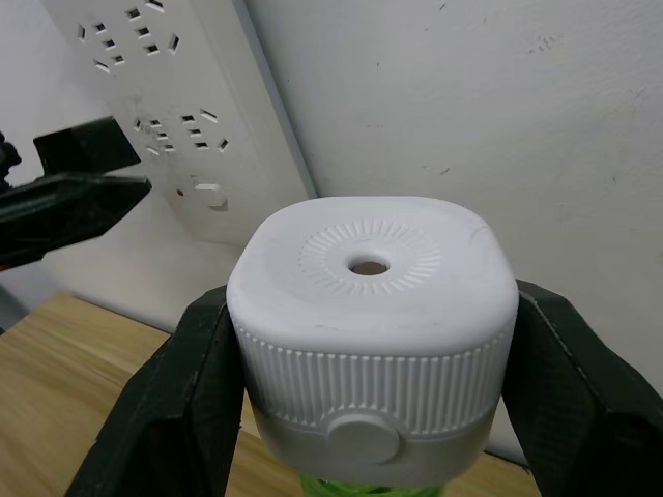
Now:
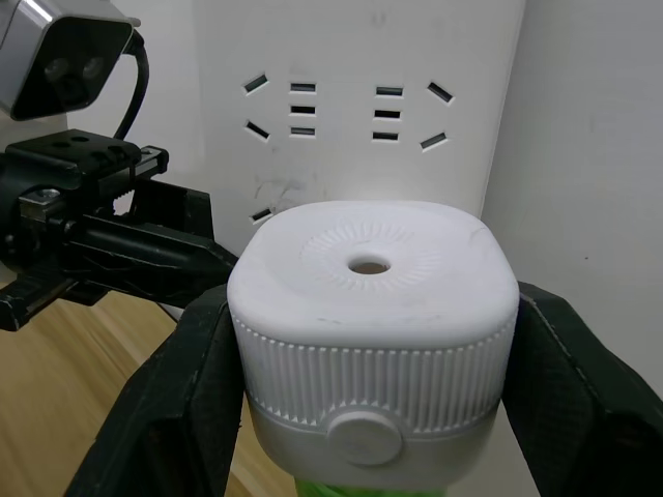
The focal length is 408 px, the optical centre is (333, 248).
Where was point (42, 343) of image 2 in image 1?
[57, 396]
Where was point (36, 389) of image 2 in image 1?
[60, 436]
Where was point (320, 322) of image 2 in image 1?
moved
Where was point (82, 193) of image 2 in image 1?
out of view
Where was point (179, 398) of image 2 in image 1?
on the gripper
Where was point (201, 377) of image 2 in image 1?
on the gripper
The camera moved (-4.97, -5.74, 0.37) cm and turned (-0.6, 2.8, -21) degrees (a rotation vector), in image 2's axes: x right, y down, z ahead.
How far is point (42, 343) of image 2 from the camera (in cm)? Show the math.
Same point in image 1: (57, 396)
Lens distortion: small
Without the rotation = (57, 396) rotated by (0.6, -2.8, 21) degrees = (-8, 281)
Disparity in y = 281 - 343 = -62 px
Pixels from centre = 281 - 248 = 33 px
Depth = (focal length × move down - pixels from centre × move ahead) / disparity = (408 × (-5.74) - 33 × 0.37) / (-62) = (-2341.92 - 12.21) / (-62) = -2354.13 / (-62) = 38.0 cm
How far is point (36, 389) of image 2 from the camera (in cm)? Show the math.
Same point in image 1: (60, 436)
Lens distortion: small
Without the rotation = (60, 436) rotated by (0.6, -2.8, 21) degrees = (-20, 320)
Disparity in y = 320 - 389 = -69 px
Pixels from centre = 320 - 248 = 72 px
Depth = (focal length × move down - pixels from centre × move ahead) / disparity = (408 × (-5.74) - 72 × 0.37) / (-69) = (-2341.92 - 26.64) / (-69) = -2368.56 / (-69) = 34.3 cm
